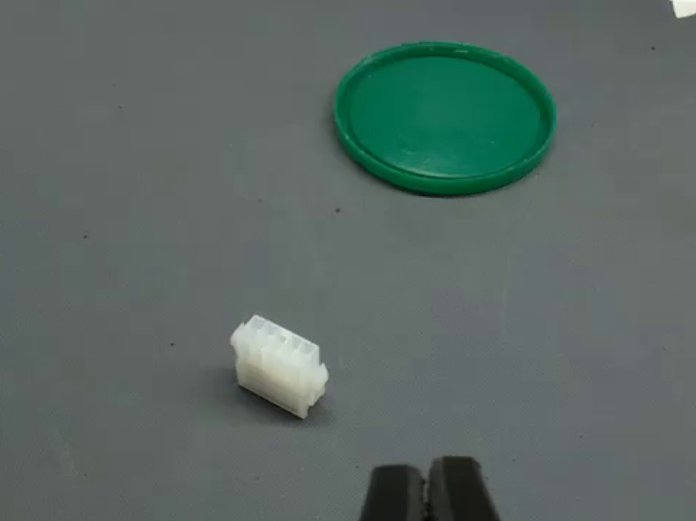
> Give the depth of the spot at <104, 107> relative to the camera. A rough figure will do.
The distance between the lens and the spot at <104, 107> is 35 cm.
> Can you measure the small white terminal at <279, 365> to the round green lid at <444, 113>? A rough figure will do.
The distance from the small white terminal at <279, 365> to the round green lid at <444, 113> is 14 cm.
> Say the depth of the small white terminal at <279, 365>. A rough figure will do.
Measured from the camera, the small white terminal at <279, 365> is 25 cm away.
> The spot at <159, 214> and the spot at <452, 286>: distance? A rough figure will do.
Measured in 3D, the distance from the spot at <159, 214> to the spot at <452, 286> is 11 cm.
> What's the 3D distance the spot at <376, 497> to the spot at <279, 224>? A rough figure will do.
The distance separating the spot at <376, 497> and the spot at <279, 224> is roughly 17 cm.
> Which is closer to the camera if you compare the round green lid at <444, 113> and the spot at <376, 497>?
In this photo, of the round green lid at <444, 113> and the spot at <376, 497>, the one closer to the camera is the spot at <376, 497>.
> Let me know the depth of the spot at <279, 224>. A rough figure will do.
The z-distance from the camera to the spot at <279, 224> is 31 cm.
